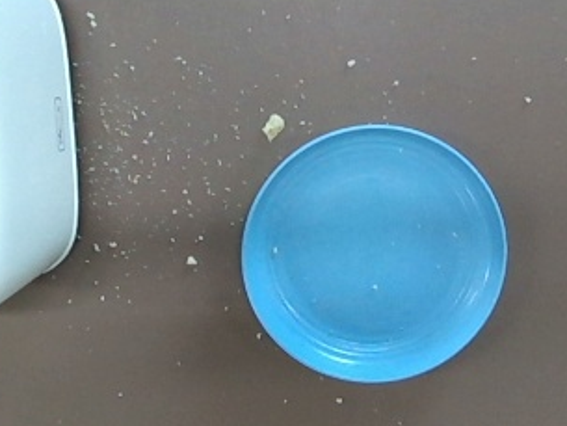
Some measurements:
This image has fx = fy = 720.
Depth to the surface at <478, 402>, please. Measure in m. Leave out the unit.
0.584
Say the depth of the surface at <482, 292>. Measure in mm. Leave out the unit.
548
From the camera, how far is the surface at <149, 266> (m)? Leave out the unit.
0.566
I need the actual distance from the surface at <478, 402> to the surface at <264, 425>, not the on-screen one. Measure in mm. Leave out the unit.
174
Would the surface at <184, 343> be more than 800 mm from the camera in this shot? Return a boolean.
false
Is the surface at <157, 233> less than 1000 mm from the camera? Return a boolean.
true
